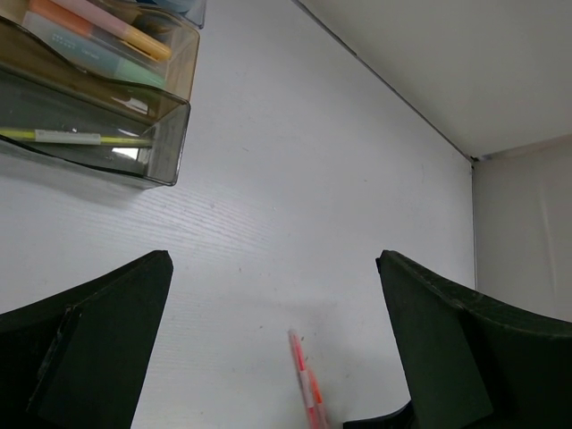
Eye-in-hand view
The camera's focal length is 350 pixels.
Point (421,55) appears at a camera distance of 0.64 metres.
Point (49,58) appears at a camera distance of 0.27 metres.
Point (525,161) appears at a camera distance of 0.92 metres.
